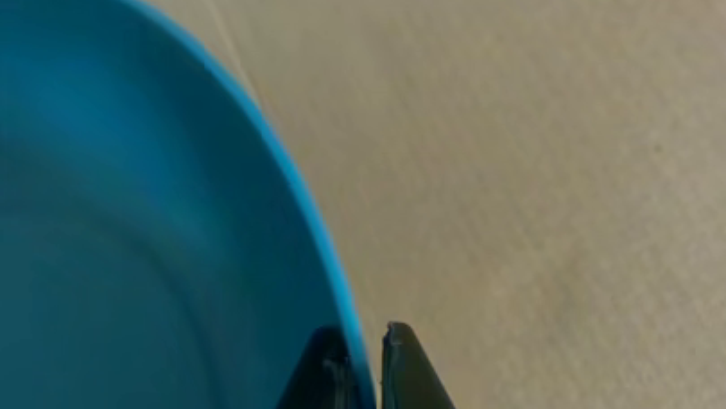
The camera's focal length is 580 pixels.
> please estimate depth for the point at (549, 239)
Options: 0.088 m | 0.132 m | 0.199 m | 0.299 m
0.199 m
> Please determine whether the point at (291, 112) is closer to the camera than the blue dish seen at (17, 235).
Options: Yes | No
No
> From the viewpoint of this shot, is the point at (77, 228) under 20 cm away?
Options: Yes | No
Yes
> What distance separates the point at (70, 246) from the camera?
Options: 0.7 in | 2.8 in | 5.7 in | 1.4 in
5.7 in
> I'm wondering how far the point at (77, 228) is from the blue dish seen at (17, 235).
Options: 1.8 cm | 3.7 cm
1.8 cm
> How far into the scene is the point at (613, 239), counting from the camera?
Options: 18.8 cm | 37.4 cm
18.8 cm
